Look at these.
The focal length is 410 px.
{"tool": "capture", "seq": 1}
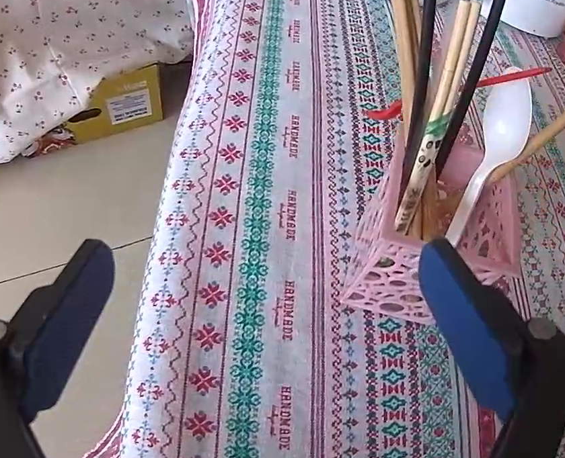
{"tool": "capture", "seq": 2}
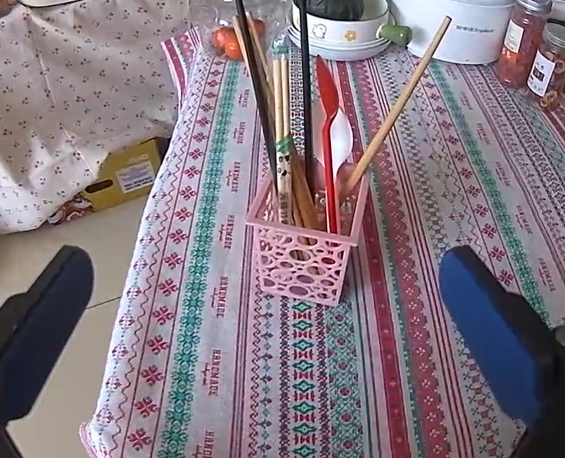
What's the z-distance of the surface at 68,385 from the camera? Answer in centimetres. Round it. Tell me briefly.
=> It's 61cm away.
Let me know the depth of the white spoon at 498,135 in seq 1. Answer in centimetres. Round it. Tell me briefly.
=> 20cm.
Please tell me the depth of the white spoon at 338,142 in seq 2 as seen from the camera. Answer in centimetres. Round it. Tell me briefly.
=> Approximately 30cm.
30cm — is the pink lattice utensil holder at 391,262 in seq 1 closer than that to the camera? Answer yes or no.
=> yes
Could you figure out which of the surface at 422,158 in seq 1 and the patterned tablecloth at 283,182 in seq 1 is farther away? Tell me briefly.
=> The patterned tablecloth at 283,182 in seq 1 is the farther one.
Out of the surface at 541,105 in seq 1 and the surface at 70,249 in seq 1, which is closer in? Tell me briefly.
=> The surface at 541,105 in seq 1.
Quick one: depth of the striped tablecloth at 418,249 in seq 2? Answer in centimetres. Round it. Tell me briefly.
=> Approximately 38cm.
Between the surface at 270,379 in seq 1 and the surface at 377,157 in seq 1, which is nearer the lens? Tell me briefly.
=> Pretty sure it's the surface at 270,379 in seq 1.
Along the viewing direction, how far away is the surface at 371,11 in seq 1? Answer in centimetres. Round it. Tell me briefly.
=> I'd estimate 43cm.
